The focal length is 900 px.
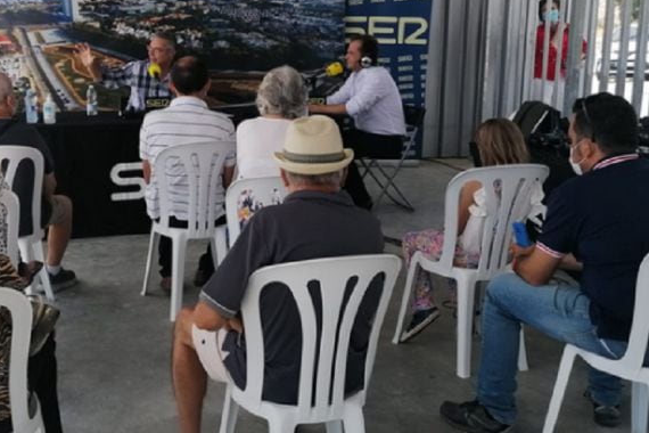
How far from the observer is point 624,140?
2.86 metres

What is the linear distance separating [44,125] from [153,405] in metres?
2.64

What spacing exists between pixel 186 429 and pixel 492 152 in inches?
73.6

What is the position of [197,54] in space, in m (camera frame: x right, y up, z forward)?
(-1.16, 1.48, 8.14)

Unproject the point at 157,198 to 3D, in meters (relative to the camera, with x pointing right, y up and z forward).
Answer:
(-0.83, 0.09, 4.39)

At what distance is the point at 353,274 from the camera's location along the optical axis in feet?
7.67

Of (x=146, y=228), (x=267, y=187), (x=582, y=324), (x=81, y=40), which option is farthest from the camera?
(x=81, y=40)

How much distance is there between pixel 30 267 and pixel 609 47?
18.9 feet

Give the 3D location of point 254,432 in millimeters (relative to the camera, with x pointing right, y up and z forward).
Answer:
(-250, -765, 3179)

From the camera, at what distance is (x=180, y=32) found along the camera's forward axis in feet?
26.3

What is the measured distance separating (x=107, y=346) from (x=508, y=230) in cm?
180

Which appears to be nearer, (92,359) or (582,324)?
(582,324)

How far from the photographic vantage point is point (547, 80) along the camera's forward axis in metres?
8.25

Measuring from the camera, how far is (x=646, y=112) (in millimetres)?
6856

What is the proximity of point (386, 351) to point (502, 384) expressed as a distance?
0.91 m

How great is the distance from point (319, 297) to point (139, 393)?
54.6 inches

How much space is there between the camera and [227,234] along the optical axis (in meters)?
4.29

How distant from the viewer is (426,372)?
12.6ft

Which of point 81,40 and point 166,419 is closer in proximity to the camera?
point 166,419

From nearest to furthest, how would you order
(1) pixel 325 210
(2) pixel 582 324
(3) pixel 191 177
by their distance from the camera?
(1) pixel 325 210
(2) pixel 582 324
(3) pixel 191 177

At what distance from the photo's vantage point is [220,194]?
172 inches

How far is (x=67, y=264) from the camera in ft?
16.8
